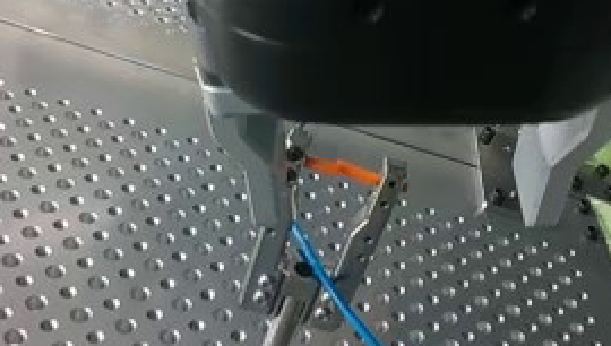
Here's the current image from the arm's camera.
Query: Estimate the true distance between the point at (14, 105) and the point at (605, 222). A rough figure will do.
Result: about 402 mm
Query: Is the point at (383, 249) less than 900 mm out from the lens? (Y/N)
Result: Y
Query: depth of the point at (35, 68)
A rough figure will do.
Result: about 454 mm
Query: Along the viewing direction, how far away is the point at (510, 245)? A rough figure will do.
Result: about 438 mm
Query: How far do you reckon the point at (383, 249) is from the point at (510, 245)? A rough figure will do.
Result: about 91 mm
